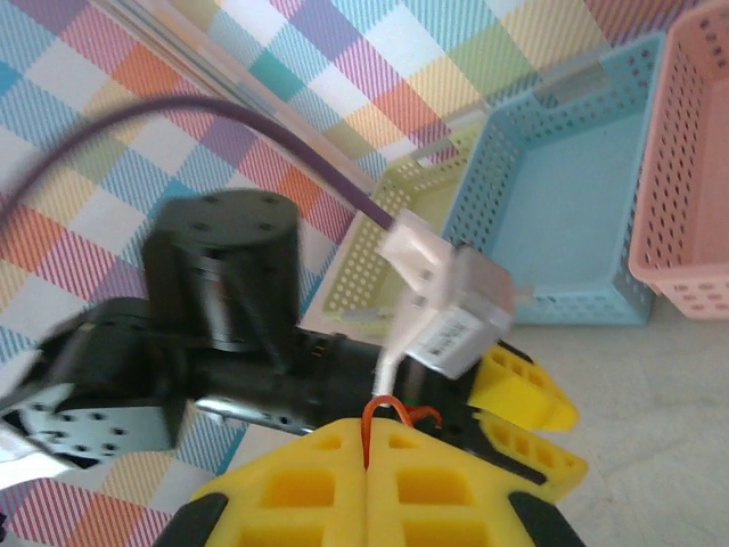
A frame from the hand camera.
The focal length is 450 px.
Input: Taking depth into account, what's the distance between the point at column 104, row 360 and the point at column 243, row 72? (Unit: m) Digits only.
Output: 0.743
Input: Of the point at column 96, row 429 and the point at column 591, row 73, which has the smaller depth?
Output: point at column 96, row 429
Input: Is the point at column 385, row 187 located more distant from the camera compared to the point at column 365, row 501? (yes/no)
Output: Yes.
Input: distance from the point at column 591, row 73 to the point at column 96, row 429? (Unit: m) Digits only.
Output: 0.552
